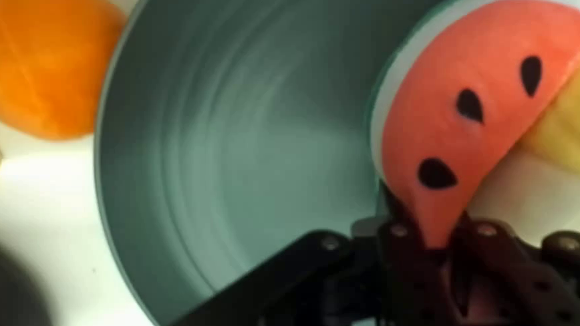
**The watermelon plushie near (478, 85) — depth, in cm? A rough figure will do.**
13 cm

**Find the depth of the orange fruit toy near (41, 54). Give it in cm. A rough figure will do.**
16 cm

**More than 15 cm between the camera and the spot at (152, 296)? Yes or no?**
yes

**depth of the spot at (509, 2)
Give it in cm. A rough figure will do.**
13 cm

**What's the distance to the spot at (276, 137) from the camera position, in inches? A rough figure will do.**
8 in

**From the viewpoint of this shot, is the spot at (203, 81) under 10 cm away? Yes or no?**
no

